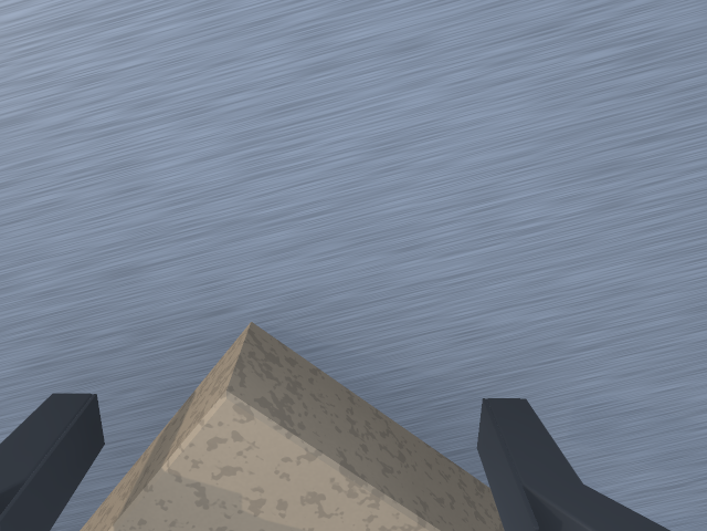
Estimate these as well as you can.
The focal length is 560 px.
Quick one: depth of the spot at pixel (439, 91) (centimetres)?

about 10.4 centimetres

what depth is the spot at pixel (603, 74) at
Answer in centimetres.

about 10.4 centimetres

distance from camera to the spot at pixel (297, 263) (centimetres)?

about 11.5 centimetres

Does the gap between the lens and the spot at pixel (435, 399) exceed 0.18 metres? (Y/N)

N

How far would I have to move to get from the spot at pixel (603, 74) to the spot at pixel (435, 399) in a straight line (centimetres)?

about 7.5 centimetres

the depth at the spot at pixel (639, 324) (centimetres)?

about 12.1 centimetres

